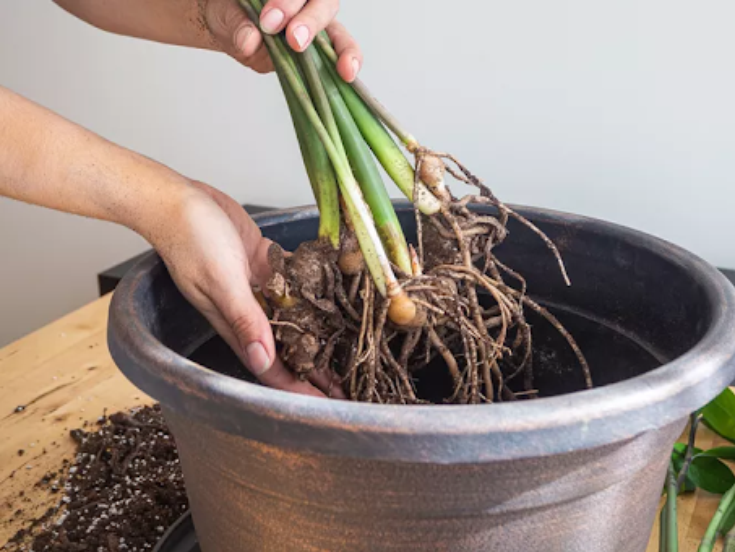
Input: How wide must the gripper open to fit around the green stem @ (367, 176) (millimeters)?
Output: 14
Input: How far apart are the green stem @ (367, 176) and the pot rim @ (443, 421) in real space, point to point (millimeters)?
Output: 215
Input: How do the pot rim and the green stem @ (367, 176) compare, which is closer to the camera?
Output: pot rim
